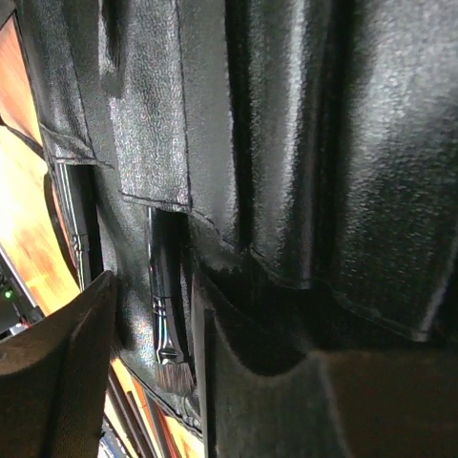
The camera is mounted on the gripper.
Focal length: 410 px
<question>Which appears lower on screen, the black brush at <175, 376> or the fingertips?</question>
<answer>the black brush at <175, 376></answer>
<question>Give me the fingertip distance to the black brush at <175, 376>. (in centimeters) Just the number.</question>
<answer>5.9</answer>
